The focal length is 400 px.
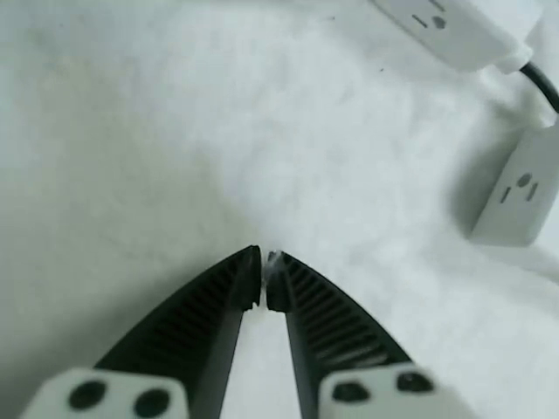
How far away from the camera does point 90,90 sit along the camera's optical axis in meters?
0.13

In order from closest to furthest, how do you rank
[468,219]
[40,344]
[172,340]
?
[172,340] → [40,344] → [468,219]

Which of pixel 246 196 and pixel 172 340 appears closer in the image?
pixel 172 340

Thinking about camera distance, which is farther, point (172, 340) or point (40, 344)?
point (40, 344)

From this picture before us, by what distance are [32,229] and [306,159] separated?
92 mm

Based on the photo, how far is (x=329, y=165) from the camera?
0.14m

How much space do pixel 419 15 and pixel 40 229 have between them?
14.3 cm

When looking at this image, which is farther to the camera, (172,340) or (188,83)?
(188,83)

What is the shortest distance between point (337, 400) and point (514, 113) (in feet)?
0.42

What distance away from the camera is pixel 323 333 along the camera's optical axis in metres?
0.09

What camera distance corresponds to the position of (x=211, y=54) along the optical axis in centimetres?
13.7

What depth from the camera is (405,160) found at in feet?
0.47

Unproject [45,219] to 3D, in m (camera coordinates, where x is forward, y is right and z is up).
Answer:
(0.127, -0.073, -0.005)

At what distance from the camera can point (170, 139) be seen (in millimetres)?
133

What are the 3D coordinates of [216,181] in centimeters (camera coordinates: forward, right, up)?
(13.4, -2.0, 0.8)

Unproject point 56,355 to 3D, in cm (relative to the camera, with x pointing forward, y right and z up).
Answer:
(12.4, -6.8, -4.7)

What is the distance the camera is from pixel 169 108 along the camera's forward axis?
0.13 meters

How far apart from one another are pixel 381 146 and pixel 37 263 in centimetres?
12.1

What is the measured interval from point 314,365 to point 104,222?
0.272ft

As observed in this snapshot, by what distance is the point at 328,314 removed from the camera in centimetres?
10.1

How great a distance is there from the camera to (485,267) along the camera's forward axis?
14.3 cm

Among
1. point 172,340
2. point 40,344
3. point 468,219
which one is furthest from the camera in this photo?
point 468,219

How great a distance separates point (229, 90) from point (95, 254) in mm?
70
